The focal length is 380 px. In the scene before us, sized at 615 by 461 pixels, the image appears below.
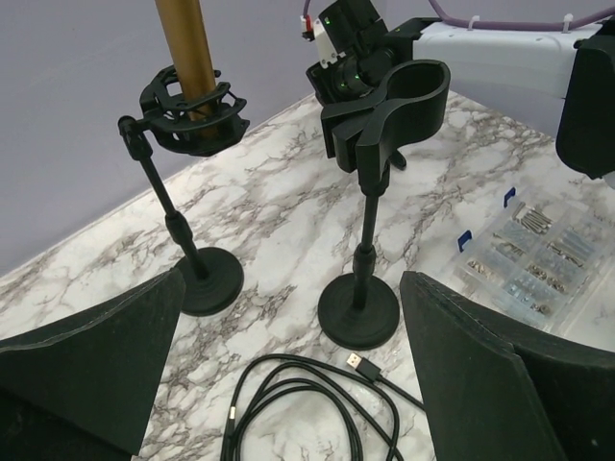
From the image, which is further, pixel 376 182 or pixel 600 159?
pixel 600 159

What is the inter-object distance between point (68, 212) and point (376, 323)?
0.514m

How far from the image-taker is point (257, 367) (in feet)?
1.558

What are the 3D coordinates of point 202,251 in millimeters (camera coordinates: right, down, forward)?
(-163, 24, 569)

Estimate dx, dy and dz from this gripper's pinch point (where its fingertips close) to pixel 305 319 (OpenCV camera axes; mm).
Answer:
(0, 95, 361)

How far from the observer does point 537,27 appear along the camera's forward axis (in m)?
0.377

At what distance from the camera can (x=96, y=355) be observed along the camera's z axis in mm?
88

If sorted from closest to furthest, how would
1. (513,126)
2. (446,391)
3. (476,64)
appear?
(446,391)
(476,64)
(513,126)

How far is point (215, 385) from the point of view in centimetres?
46.4

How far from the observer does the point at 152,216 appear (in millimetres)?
637

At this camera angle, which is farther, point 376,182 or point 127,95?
point 127,95

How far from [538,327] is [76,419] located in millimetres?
535

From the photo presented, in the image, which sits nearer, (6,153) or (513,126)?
(6,153)

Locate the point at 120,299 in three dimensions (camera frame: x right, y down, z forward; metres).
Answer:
(-0.057, 0.019, 0.112)

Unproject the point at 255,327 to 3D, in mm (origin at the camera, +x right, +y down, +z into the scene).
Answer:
(-74, 124, 508)

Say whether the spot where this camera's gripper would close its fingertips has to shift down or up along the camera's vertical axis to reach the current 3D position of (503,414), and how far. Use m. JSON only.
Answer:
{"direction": "down", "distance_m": 0.017}

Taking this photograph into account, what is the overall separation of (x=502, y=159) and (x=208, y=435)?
637 millimetres

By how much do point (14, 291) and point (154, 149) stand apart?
12.03 inches

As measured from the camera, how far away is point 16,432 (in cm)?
6.5

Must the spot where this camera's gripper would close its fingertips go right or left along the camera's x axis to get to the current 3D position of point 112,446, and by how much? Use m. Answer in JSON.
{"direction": "left", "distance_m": 0.044}

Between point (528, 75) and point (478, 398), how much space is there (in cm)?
40.3

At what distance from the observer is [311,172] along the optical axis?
67.8cm

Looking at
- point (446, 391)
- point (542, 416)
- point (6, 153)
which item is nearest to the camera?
point (542, 416)

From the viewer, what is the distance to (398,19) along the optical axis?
2.769ft

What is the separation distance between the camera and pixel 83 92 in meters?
0.522

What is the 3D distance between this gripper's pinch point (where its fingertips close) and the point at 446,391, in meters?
0.068

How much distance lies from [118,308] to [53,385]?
3.1 centimetres
